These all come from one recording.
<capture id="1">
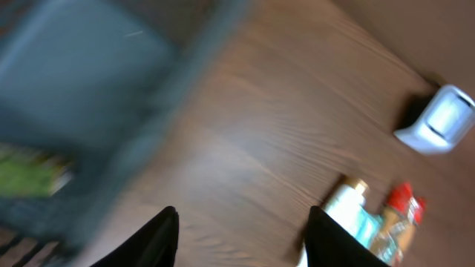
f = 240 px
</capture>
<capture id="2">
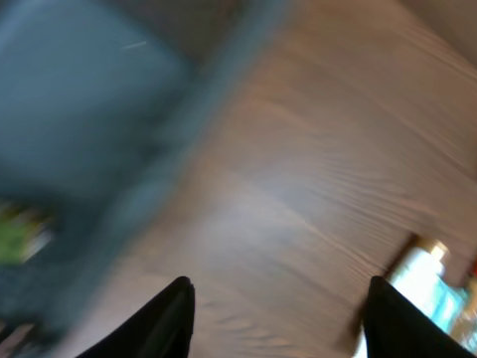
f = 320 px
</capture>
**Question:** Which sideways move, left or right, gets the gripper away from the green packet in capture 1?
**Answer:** right

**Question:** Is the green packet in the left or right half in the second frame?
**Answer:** left

